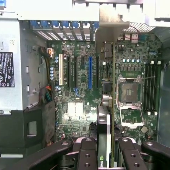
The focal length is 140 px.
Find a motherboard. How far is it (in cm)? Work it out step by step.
Pixel: (75, 109)
Edge pixels: (54, 86), (158, 87)
Span in pixels = √((158 - 54)² + (87 - 86)²) = 104 px
Real span ≈ 30.3 cm
Depth = focal length × real span / span in pixels = 140 × 30.3 / 104 = 40.8 cm
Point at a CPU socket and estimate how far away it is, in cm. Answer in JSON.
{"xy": [129, 92], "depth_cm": 40.8}
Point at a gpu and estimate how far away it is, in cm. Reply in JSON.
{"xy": [105, 131], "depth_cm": 12.6}
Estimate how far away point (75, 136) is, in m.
0.42
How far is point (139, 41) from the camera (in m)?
0.39
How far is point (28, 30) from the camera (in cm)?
27.6
